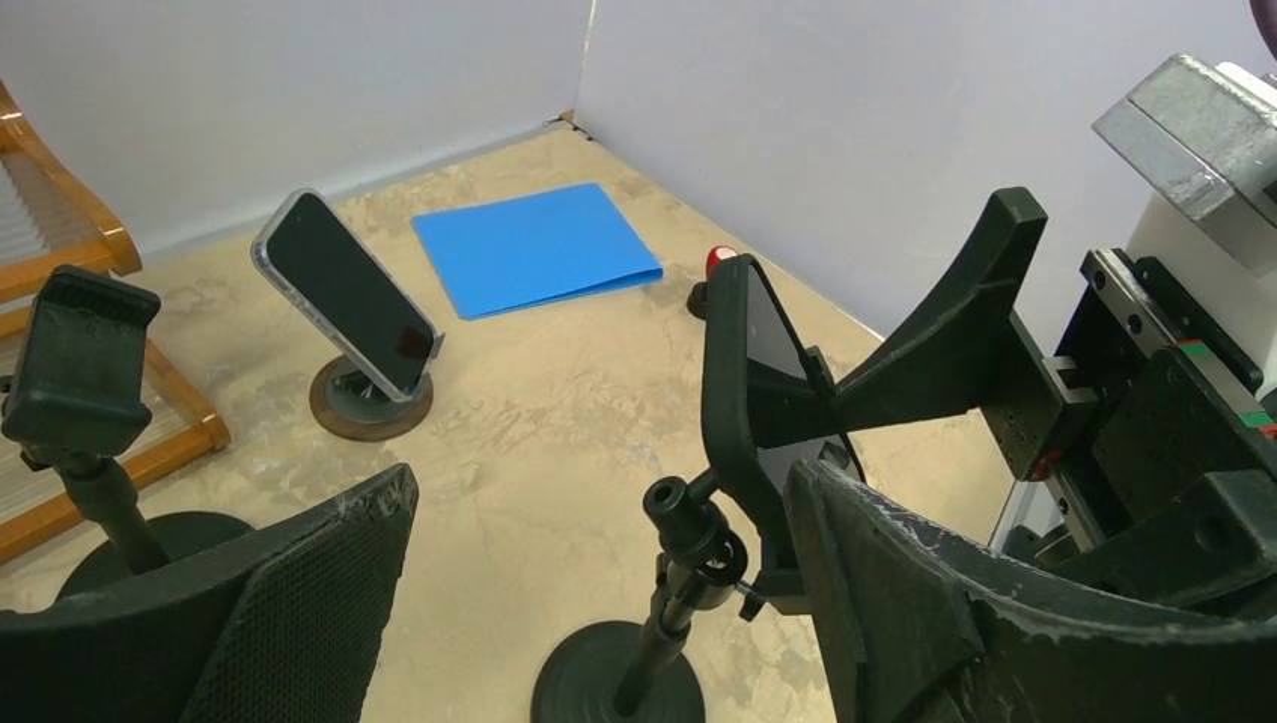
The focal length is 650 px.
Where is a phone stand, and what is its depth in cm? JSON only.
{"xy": [357, 413], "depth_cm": 50.1}
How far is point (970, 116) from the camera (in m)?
0.635
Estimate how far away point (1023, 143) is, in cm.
61.8
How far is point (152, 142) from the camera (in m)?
0.521
